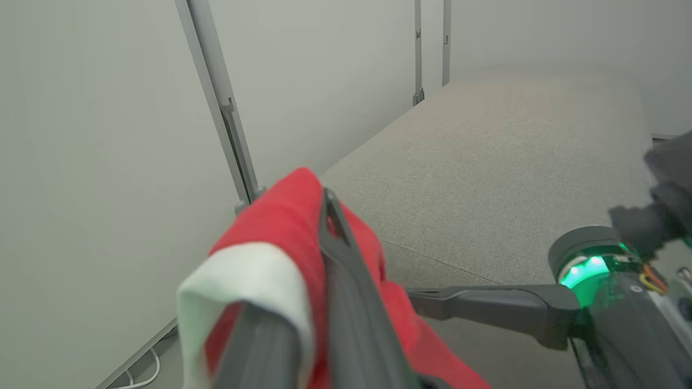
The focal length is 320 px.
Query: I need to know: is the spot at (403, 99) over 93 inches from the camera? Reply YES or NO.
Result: NO.
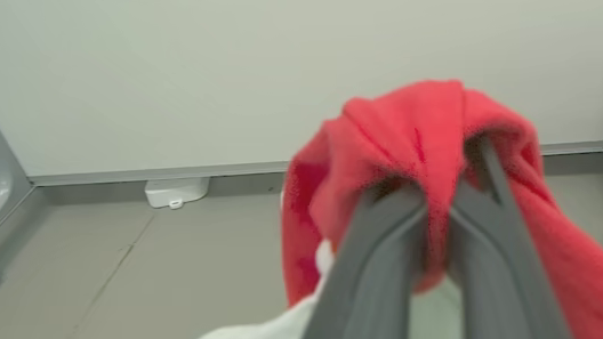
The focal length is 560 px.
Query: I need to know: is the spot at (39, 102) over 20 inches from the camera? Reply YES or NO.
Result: YES.
